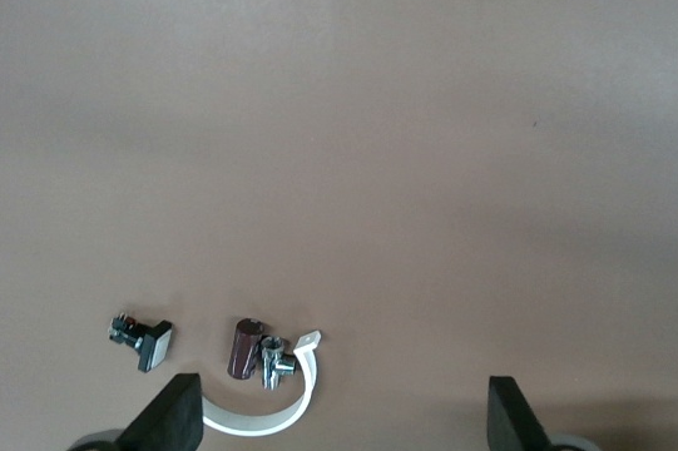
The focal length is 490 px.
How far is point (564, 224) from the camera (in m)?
0.474
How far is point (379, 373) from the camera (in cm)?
54.5
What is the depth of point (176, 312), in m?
0.535
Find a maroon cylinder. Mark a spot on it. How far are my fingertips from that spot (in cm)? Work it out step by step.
Where the fingertips would meet: pixel (344, 403), depth ≈ 16.4 cm
Maroon cylinder: pixel (250, 330), depth ≈ 51.9 cm
Ahead = object depth - fingertip depth = 51.9 - 16.4 = 35.5 cm
Right of the fingertips ≈ -12.3 cm
Down from the fingertips ≈ 5.6 cm
Straight-line distance = sqrt(ahead^2 + right^2 + down^2) = sqrt(35.5^2 + (-12.3)^2 + 5.6^2) = 38.0 cm
